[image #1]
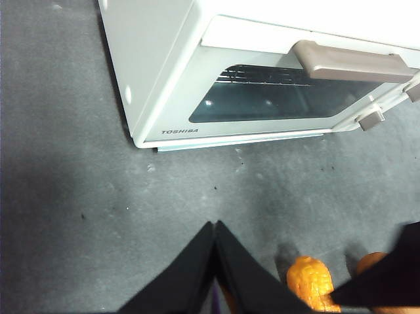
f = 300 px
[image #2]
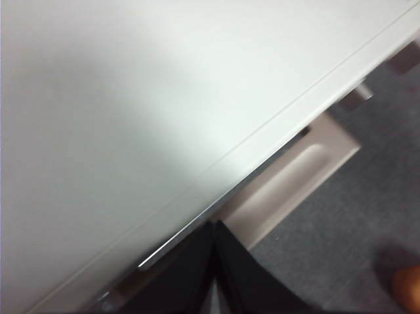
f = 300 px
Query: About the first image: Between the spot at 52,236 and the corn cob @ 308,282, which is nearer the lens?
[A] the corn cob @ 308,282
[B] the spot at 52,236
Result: [B] the spot at 52,236
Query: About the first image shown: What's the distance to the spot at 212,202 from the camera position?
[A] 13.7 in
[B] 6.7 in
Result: [A] 13.7 in
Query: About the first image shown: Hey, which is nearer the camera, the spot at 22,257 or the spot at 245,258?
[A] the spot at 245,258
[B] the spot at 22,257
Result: [A] the spot at 245,258
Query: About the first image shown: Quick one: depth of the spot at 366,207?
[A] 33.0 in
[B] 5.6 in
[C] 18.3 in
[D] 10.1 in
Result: [C] 18.3 in
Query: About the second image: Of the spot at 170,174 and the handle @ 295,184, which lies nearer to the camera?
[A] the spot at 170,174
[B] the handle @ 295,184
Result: [A] the spot at 170,174
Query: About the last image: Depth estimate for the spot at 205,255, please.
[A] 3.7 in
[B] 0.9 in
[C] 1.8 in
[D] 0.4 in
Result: [A] 3.7 in
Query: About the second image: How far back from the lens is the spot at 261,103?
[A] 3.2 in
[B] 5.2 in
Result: [B] 5.2 in
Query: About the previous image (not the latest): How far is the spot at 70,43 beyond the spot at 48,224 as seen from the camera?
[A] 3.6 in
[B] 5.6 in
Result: [A] 3.6 in
